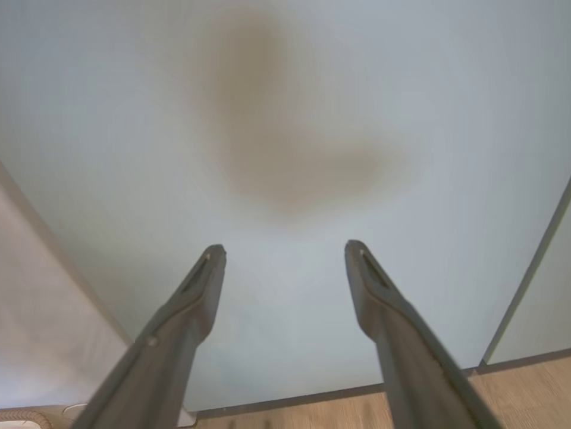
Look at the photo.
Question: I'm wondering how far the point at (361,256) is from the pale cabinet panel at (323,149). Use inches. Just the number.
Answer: 4.4

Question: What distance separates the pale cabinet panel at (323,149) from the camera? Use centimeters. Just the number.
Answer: 19.3

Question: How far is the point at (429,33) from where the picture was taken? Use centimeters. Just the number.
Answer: 15.9

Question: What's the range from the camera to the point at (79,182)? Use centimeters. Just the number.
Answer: 18.7

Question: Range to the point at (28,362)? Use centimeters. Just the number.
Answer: 29.8

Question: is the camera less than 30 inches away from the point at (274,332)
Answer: yes

